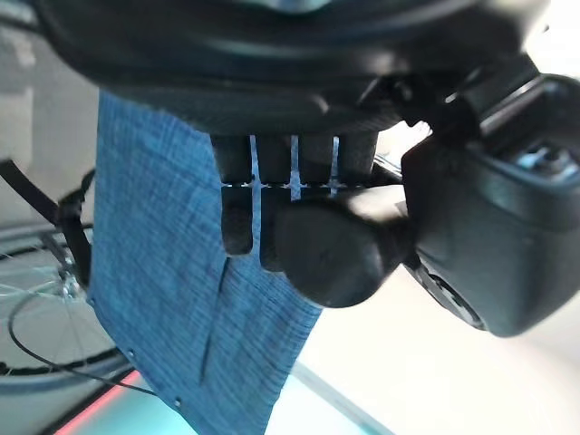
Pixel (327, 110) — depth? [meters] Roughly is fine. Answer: about 0.06 m
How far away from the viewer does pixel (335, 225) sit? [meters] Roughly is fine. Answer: about 0.09 m
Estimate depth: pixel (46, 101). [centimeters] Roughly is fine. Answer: about 58 cm
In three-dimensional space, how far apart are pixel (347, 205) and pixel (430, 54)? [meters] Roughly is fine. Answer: about 0.05 m
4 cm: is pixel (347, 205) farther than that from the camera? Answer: yep
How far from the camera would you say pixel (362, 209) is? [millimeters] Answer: about 87 mm
